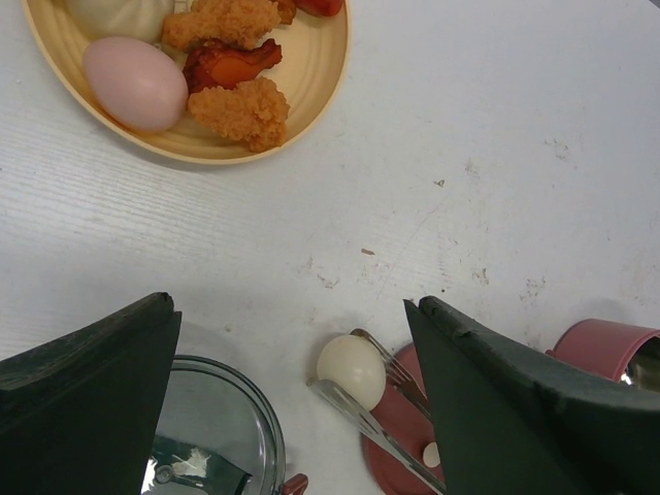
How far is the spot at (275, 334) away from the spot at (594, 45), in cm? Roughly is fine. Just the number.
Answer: 45
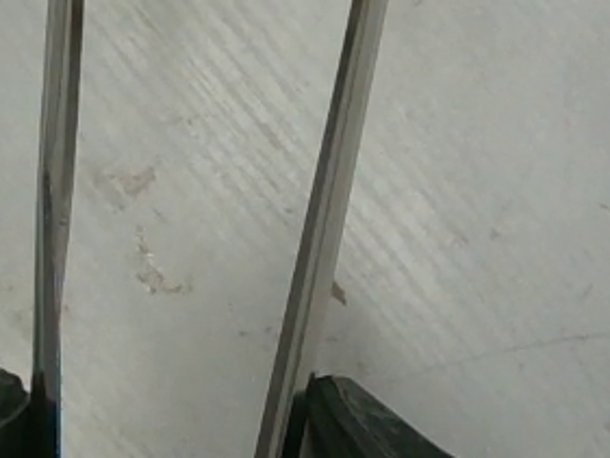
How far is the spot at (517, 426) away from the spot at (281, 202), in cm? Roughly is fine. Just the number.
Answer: 8
